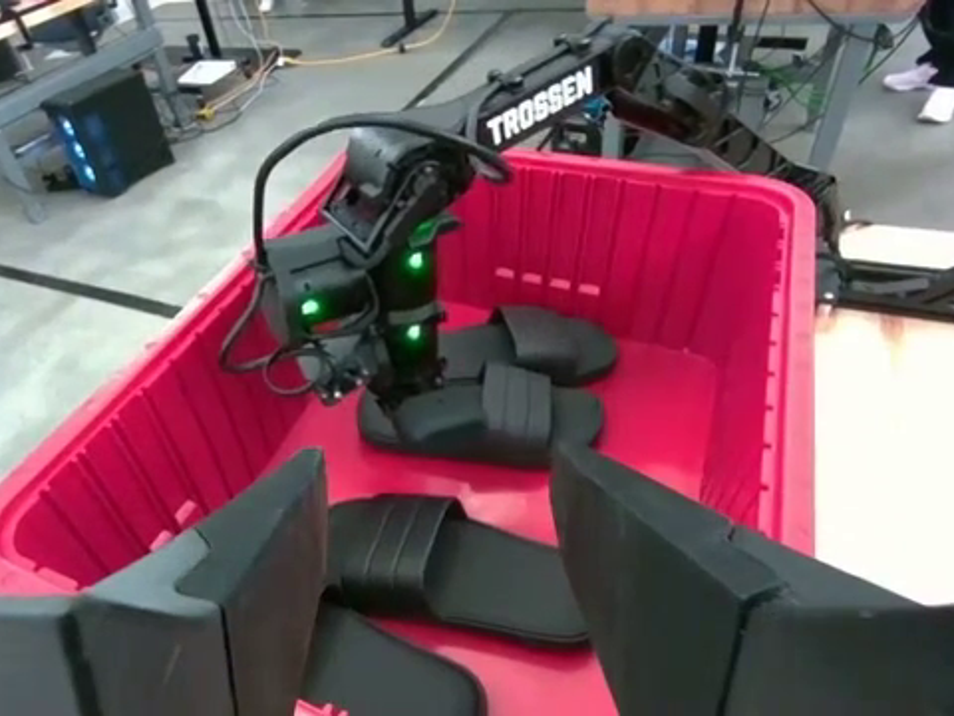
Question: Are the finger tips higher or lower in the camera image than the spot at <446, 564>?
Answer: In the camera image, the finger tips appear higher than the spot at <446, 564>.

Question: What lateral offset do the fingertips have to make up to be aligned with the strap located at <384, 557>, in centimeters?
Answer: About 1.2 centimeters left, I think.

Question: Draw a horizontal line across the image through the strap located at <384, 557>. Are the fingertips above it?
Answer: Yes.

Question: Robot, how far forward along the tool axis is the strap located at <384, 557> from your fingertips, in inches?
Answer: Approximately 12.6 inches.

